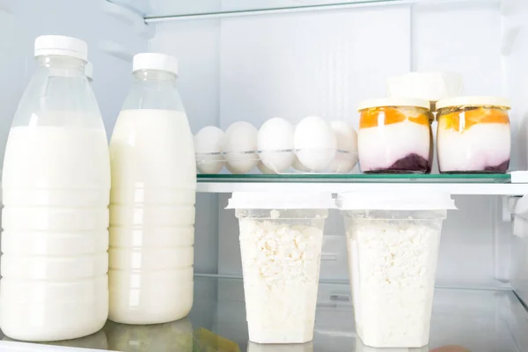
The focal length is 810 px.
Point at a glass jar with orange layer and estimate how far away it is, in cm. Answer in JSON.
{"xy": [395, 135], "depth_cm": 82.2}
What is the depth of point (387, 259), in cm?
72.2
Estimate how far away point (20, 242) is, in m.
0.735
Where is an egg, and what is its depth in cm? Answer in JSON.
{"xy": [315, 143], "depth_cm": 84.3}
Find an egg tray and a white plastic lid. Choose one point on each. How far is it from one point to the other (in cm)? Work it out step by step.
Egg tray: pixel (278, 161), depth ≈ 87.0 cm
White plastic lid: pixel (394, 201), depth ≈ 72.4 cm
Offset across the image ≈ 10.8 cm
Depth offset = 87.0 - 72.4 = 14.6 cm
Distance = √(offset across the image² + depth offset²) = √(10.8² + 14.6²) = 18.2 cm
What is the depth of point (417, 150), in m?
0.825
